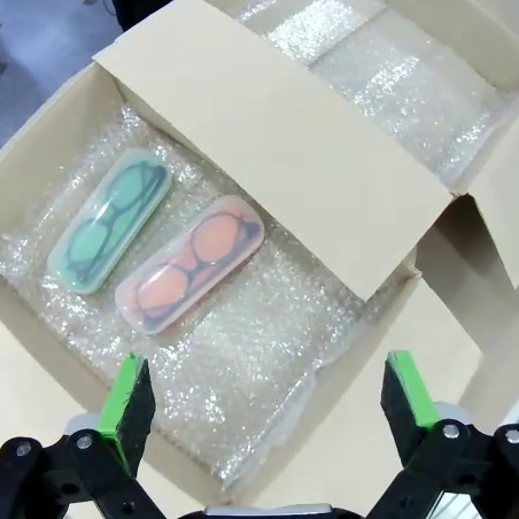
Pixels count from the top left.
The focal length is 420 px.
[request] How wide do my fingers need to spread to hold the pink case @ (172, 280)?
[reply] 0.064 m.
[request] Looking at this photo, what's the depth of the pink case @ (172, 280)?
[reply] 0.423 m.
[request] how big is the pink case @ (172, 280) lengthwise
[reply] 0.174 m.
